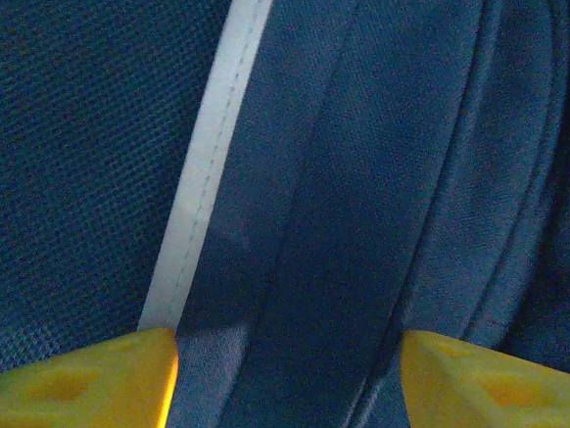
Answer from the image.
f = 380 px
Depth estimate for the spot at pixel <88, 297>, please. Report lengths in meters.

Roughly 0.09 m.

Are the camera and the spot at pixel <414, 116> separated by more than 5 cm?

Yes.

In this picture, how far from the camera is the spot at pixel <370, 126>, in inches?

Roughly 4 in.

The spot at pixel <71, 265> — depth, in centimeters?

Roughly 9 cm.

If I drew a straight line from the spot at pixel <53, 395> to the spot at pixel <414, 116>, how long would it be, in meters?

Roughly 0.10 m.

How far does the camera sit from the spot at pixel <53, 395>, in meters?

Roughly 0.07 m.

